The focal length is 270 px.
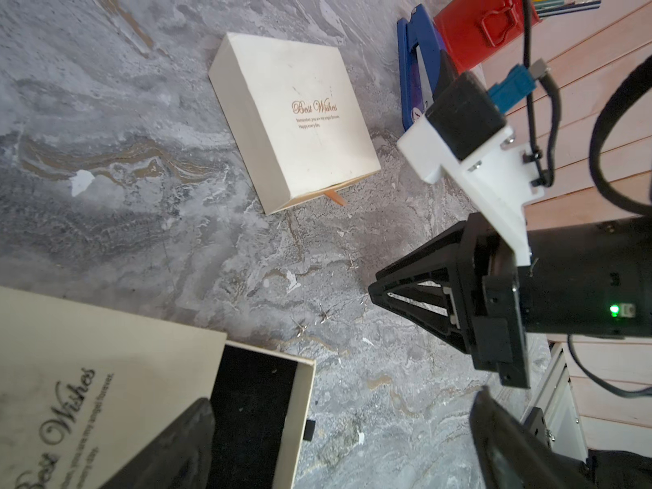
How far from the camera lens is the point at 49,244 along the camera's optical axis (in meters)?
0.123

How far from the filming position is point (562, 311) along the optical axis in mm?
130

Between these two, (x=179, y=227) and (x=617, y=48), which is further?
(x=617, y=48)

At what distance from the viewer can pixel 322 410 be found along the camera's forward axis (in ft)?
0.605

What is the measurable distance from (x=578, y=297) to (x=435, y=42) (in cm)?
28.3

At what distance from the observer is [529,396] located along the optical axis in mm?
394

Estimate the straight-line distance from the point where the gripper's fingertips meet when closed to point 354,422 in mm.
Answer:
127

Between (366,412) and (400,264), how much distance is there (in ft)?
0.363

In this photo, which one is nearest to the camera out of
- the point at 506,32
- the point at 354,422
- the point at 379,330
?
the point at 354,422

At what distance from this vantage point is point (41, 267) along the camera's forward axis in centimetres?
12.1

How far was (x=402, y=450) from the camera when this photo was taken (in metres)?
0.221

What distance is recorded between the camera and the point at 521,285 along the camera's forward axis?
14.2 centimetres

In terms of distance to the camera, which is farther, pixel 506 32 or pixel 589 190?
pixel 589 190

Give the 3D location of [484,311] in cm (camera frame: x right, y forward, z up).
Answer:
(8.5, 14.1, -3.4)

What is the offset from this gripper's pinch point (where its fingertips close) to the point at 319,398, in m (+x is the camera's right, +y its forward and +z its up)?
(-0.010, 0.091, -0.046)

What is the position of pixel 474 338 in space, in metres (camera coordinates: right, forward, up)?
(0.086, 0.152, -0.051)

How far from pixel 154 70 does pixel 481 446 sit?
225mm

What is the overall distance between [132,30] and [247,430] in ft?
0.700

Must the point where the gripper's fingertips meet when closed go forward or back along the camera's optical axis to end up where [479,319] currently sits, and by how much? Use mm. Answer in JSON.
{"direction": "forward", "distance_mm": 45}

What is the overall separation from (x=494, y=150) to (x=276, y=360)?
16.1 cm

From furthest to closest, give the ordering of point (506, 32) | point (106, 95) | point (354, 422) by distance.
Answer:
point (506, 32) → point (354, 422) → point (106, 95)

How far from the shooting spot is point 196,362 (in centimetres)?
11.6

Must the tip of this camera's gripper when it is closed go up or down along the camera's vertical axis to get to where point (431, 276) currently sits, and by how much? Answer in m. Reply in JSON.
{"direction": "up", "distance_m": 0.034}

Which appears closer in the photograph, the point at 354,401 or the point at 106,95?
the point at 106,95

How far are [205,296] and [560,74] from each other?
27.00 inches

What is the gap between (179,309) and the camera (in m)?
0.147

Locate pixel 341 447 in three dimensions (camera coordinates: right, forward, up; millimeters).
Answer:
(11, 188, -132)
